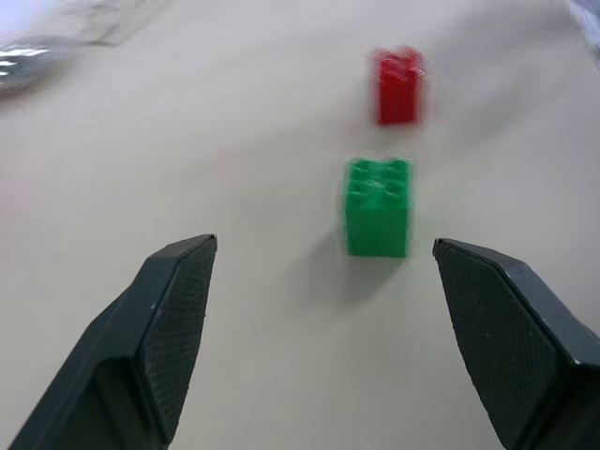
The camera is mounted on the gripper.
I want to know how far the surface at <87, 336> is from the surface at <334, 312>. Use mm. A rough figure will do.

132mm.

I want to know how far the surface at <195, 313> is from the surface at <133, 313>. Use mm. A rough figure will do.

20mm.

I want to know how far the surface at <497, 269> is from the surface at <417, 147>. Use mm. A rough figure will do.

192mm.

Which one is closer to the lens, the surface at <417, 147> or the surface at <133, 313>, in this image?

The surface at <133, 313>.

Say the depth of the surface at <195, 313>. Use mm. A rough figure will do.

82mm.

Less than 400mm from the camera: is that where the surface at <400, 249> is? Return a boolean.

True

